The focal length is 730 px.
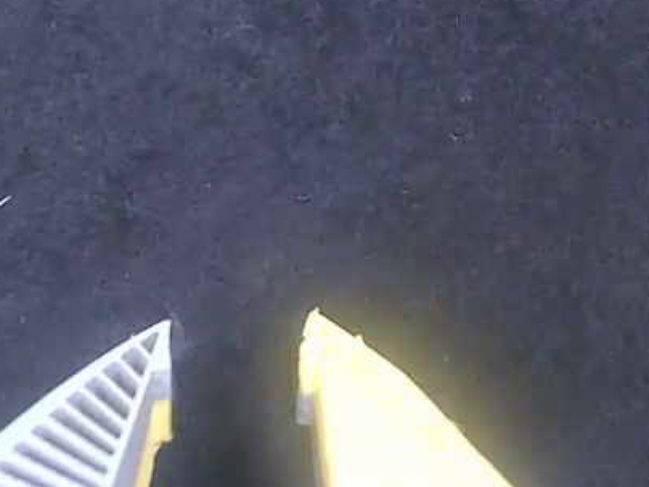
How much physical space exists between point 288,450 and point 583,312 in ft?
0.263

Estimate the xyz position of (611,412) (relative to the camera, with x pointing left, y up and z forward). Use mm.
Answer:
(-68, -40, 184)

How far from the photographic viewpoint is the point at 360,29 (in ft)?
0.563

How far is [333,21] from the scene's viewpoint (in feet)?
0.555

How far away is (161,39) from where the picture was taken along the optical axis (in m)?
0.156

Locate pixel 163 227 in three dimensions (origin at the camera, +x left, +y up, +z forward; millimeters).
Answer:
(34, 3, 153)

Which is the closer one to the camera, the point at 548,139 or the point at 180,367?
the point at 180,367

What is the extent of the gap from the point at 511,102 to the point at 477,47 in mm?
16

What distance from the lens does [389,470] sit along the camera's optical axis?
95 mm

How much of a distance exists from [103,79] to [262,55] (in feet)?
0.117

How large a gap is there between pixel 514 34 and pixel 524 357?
7.8 centimetres

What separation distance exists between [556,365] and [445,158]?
56 millimetres

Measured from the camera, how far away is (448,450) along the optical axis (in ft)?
0.328

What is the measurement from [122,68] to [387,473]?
0.102 meters

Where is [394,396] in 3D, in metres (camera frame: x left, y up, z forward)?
(-0.011, -0.023, 0.113)

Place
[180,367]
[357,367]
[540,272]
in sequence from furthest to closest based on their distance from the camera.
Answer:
[540,272]
[180,367]
[357,367]

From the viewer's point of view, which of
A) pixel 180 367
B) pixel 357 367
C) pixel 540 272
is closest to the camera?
pixel 357 367

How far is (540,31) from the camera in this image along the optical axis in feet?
0.614

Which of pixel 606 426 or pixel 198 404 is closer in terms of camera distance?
pixel 198 404

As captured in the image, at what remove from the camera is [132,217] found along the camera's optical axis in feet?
0.495

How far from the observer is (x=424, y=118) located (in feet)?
0.574

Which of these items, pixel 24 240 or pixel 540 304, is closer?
pixel 24 240

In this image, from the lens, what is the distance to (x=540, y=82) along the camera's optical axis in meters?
0.186
